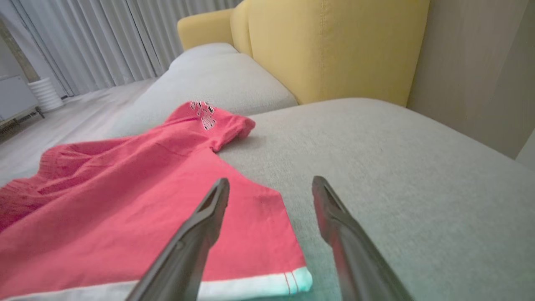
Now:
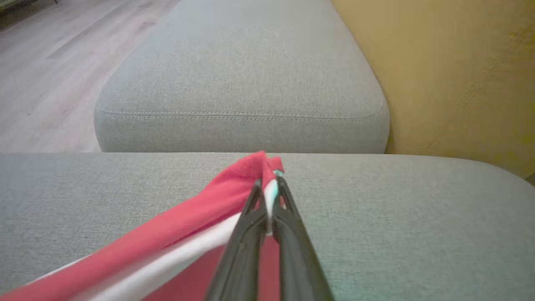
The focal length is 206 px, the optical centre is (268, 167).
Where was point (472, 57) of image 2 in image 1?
[312, 52]
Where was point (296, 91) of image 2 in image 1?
[233, 99]
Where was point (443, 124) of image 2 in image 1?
[320, 91]
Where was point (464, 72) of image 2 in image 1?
[312, 60]
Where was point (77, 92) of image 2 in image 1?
hidden
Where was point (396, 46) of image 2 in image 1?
[288, 66]
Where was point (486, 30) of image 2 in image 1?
[310, 38]
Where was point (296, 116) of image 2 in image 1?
[236, 110]
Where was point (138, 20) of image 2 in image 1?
[119, 114]
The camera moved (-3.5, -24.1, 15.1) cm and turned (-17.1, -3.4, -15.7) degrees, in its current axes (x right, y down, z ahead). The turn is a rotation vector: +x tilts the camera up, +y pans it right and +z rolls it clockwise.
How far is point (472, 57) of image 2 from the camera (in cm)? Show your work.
Match in image 1: (312, 52)
Lens distortion: too large to triangulate
Depth ≈ 25.6 cm
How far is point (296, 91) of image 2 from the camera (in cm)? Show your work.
Match in image 1: (233, 99)
Lens distortion: small
Without the rotation = (233, 99) rotated by (17.1, 3.4, 15.7) degrees = (273, 15)
Shift in y = 15 - 91 = -76 px
Pixels from centre = 15 - 167 = -152 px
Depth = (focal length · move down - pixels from centre · move ahead) / shift = (206 · (-24.1) - (-152) · 15.1) / (-76) = (-4964.6 - (-2295.2)) / (-76) = -2669.4 / (-76) = 35.1 cm
